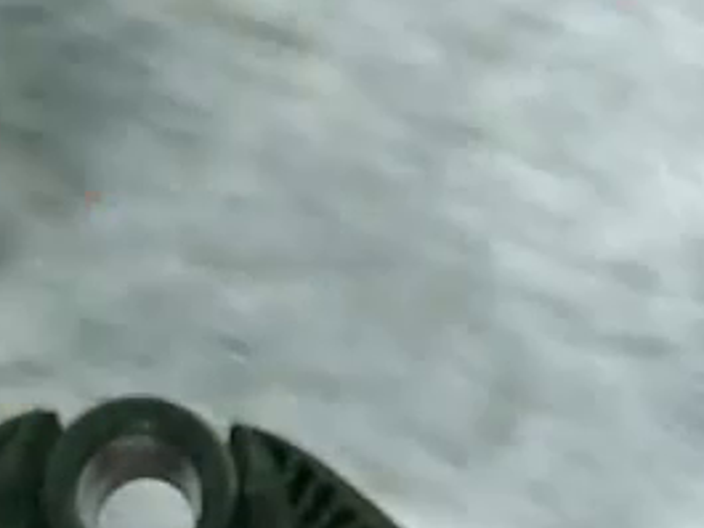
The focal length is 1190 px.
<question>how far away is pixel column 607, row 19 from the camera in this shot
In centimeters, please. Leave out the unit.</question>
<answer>19.0</answer>
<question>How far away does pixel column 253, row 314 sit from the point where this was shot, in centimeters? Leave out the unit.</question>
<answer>18.7</answer>
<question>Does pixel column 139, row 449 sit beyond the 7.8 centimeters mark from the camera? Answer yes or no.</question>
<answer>yes</answer>
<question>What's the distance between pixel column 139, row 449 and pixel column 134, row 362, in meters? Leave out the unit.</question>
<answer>0.069</answer>
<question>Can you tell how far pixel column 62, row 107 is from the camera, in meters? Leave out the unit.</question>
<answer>0.183</answer>
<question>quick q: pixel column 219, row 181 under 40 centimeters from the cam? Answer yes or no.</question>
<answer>yes</answer>
